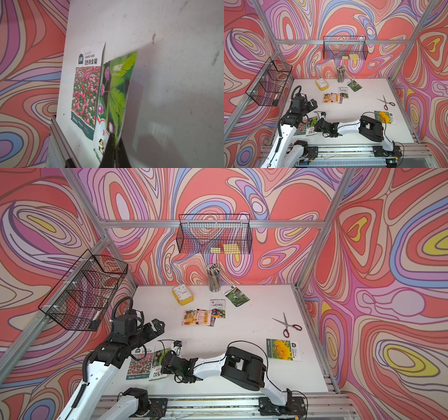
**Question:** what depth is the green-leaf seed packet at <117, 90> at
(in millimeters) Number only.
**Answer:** 98

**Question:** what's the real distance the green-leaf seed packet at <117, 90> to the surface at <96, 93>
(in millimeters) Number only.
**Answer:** 84

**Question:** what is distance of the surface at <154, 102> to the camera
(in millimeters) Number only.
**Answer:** 96

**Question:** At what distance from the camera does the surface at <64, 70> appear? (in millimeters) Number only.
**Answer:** 321

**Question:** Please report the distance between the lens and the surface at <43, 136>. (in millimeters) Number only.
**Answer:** 393

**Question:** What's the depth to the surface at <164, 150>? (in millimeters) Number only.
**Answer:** 87

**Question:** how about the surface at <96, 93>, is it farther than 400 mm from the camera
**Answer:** No

